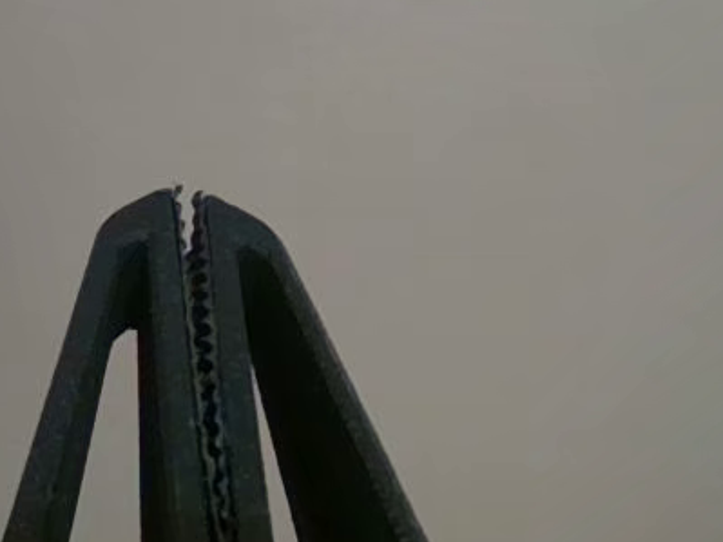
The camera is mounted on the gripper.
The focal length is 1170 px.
How far into the scene is the point at (359, 57), counting from the camera? -> Around 53.1cm
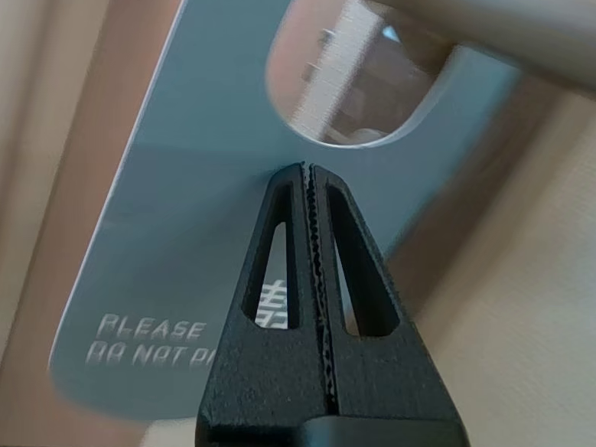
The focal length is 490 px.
How far into the scene is the sign at pixel (194, 184), counting from the camera? -> Around 11.6cm
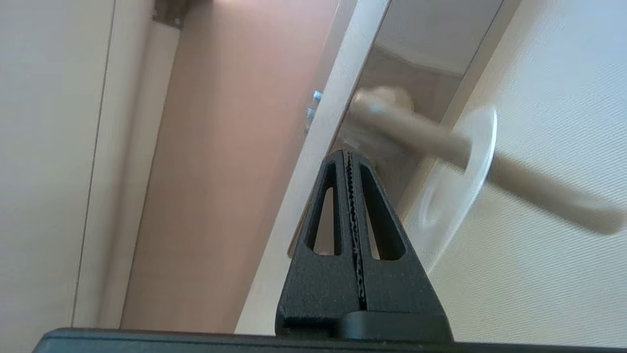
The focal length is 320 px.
How far into the scene is the point at (226, 202), counting from the camera? -> Around 42.6cm
